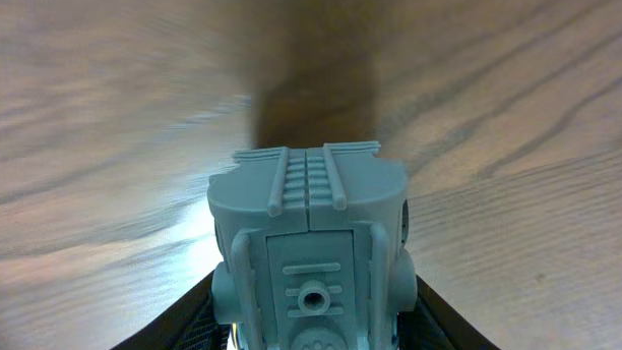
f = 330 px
Query: Let me know the depth of the spot at (340,32). Answer in inches. A rough figure will do.
Result: 5 inches
Query: Pick the farther one: the spot at (444,328) or the spot at (572,219).
Result: the spot at (572,219)
Query: Given 5 inches, is the spot at (387,237) nearer the camera than that? Reply YES or NO.
Result: YES
Query: Tell me how far into the scene the spot at (325,137) sits, measured from the camera. Answer in inches. A rough figure will do.
Result: 6 inches
Query: Please report the distance between the lens and the spot at (121,206). Answer in inches. A rough figure will do.
Result: 6 inches
